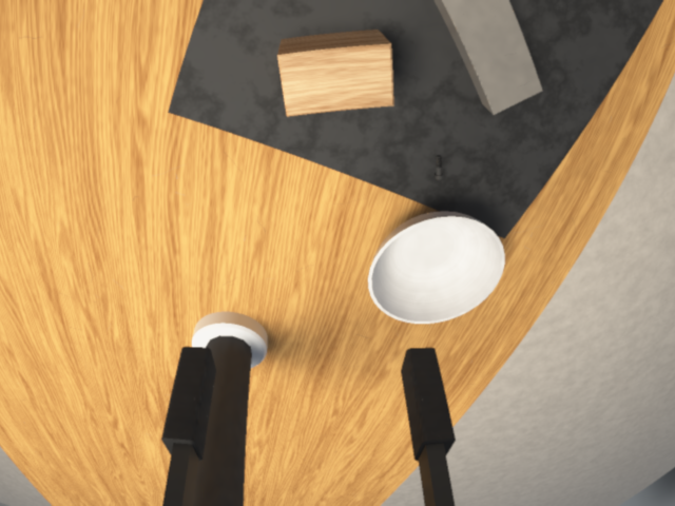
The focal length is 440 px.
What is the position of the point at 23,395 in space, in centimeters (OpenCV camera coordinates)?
(-54.1, 24.9, 59.7)

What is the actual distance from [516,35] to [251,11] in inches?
7.86

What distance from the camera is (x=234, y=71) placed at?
1.047ft

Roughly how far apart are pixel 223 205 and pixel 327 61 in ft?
0.602

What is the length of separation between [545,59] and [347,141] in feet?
0.622

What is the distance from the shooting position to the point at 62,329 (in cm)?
49.3

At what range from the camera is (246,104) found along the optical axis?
33.8 cm

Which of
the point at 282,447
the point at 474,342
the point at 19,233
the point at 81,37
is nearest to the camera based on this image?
the point at 81,37

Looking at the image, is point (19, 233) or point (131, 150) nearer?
point (131, 150)

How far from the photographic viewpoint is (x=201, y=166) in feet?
1.215

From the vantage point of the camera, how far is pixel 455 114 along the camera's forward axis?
1.164 feet

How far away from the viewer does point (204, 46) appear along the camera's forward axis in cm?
30.4

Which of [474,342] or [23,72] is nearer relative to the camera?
[23,72]

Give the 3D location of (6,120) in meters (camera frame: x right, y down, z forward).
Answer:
(-0.307, -0.124, 0.316)

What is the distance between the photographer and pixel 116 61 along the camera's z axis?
30.2 centimetres

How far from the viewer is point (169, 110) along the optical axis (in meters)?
0.333

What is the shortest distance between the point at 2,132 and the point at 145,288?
230 mm
